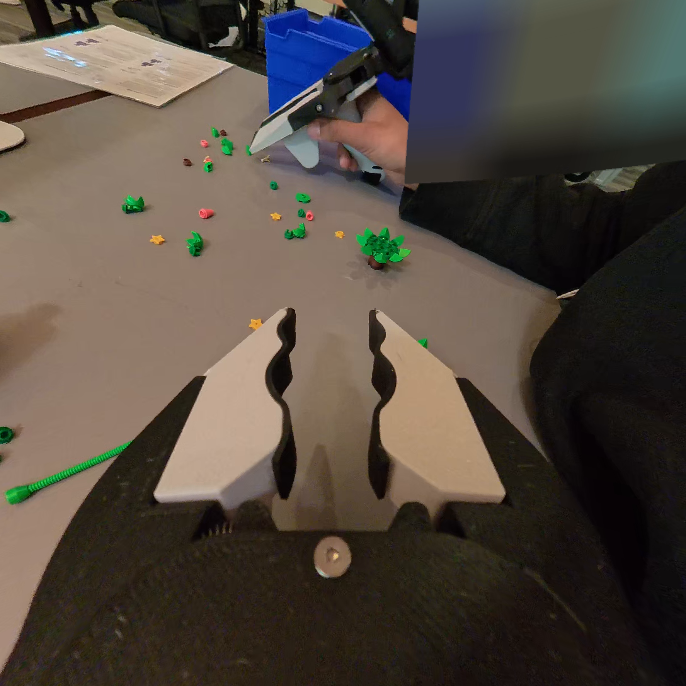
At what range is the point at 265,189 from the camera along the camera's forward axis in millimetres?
336

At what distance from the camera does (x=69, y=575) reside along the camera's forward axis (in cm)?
5.0

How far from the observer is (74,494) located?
138 millimetres

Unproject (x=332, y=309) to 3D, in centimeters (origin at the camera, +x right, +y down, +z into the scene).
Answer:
(-0.8, -2.7, 24.9)

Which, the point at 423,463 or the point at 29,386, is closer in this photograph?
the point at 423,463

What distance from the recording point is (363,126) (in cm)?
33.3

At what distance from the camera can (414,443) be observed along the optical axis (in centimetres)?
7.4

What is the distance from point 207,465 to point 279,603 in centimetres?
3.3

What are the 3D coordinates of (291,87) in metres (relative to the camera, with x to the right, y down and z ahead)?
(-0.069, -0.345, 0.420)

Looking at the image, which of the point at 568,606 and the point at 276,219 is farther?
the point at 276,219

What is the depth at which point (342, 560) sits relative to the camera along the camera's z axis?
0.171ft

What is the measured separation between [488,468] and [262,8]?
220.56 inches

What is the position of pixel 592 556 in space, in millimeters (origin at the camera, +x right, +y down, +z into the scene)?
(43, 37, 55)

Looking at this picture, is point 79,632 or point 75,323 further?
point 75,323

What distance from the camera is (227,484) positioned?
0.064m

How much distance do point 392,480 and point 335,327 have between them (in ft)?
0.564

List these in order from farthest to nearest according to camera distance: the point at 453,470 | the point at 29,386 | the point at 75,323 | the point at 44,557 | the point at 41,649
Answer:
the point at 75,323
the point at 29,386
the point at 44,557
the point at 453,470
the point at 41,649

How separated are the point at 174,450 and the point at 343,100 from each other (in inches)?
14.26

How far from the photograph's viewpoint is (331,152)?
0.437m

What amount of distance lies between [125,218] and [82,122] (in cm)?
18.5

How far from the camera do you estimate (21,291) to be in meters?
0.193

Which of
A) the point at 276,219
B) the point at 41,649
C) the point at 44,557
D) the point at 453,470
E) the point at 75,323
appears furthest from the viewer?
the point at 276,219

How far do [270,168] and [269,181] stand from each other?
1.25 inches
